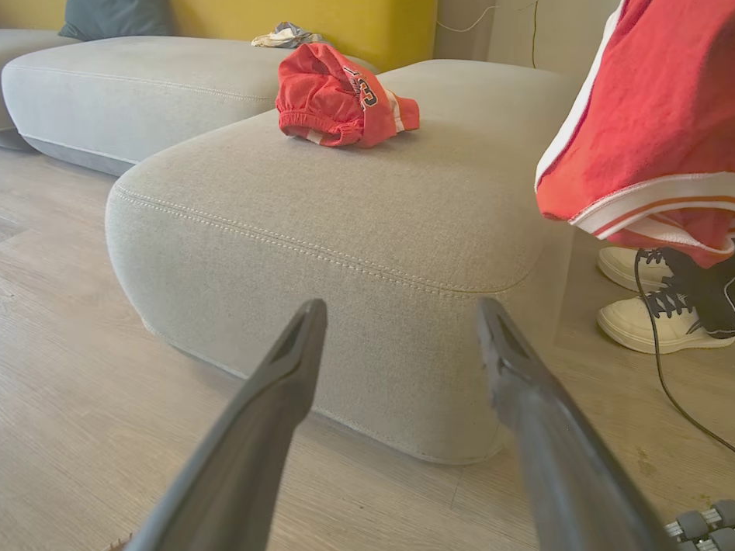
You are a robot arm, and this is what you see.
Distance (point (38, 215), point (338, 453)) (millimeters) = 1097
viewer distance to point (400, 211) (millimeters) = 379
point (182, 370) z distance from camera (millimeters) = 695
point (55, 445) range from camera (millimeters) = 591
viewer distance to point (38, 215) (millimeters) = 1113
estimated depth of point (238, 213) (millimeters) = 416
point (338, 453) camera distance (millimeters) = 566
